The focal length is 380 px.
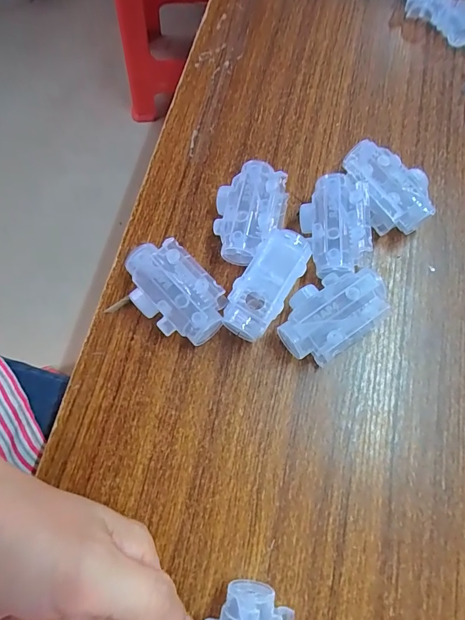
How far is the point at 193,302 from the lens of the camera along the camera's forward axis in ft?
0.73

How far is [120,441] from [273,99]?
0.28 meters

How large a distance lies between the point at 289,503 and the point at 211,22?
372mm

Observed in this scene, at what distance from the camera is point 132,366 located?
0.793ft

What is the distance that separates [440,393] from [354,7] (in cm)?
33.2

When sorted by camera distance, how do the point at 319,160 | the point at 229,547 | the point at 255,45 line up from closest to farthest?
the point at 229,547 → the point at 319,160 → the point at 255,45

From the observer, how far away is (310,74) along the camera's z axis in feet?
1.00

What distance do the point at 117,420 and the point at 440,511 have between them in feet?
0.65

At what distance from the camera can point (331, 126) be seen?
11.54 inches

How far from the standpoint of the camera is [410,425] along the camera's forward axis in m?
0.23

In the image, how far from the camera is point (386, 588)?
205 millimetres

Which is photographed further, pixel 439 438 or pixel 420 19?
pixel 420 19

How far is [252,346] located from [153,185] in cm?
13.8

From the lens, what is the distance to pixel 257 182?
248mm

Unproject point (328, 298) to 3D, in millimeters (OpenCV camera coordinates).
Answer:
(58, -7, 226)

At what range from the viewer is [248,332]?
0.22 m

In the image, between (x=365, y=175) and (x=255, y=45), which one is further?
(x=255, y=45)

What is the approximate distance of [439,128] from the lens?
29.3 cm

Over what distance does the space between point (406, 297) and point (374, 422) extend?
8.7 centimetres

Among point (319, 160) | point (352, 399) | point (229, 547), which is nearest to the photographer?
point (229, 547)

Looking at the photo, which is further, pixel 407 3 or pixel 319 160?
pixel 407 3

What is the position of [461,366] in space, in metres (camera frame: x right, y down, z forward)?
(0.148, 0.037, 0.240)

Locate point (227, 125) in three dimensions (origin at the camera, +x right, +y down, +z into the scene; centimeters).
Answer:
(-0.4, -14.2, 29.1)
